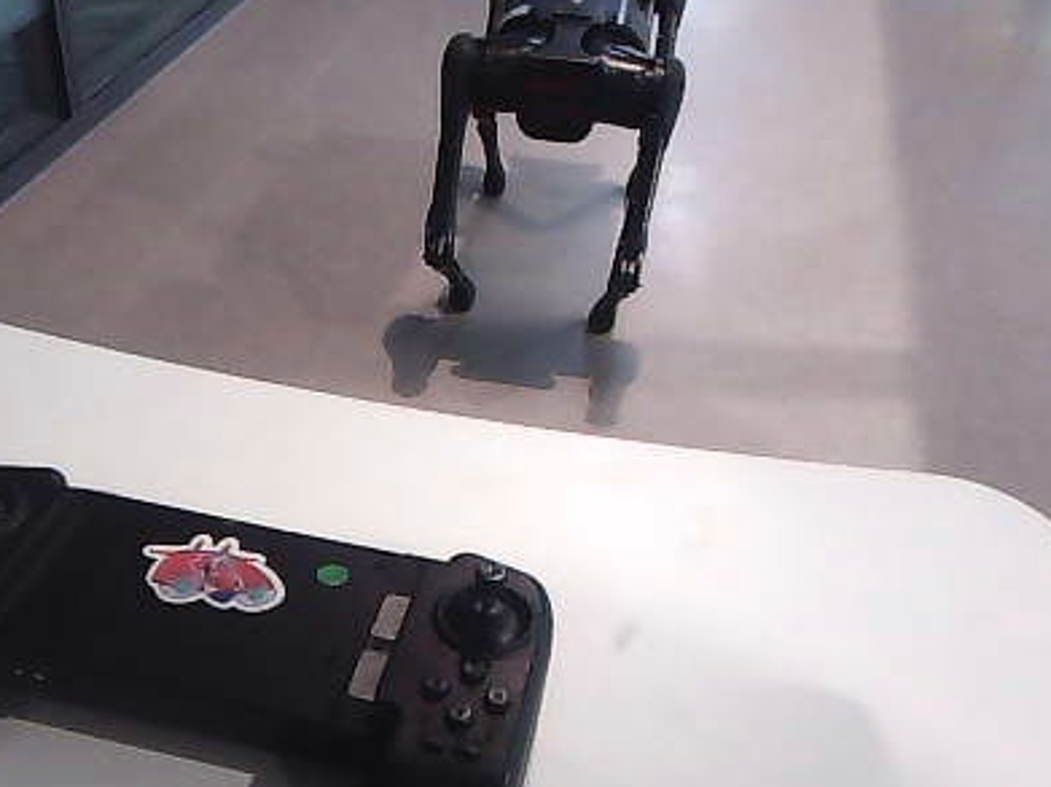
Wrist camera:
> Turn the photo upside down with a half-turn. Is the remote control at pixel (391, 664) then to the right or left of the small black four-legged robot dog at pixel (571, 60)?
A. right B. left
A. right
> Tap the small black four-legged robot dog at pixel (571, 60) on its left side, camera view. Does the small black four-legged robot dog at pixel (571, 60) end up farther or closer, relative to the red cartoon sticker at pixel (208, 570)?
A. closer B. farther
B. farther
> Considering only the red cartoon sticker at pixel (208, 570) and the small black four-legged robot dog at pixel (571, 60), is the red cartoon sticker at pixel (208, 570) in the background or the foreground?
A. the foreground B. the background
A. the foreground
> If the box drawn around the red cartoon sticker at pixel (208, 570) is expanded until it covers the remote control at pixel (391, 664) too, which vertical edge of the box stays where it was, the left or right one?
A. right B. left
B. left
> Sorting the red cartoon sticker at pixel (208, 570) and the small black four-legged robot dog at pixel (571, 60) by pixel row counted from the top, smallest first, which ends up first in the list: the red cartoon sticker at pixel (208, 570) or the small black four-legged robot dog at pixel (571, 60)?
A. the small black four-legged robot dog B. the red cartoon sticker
A. the small black four-legged robot dog
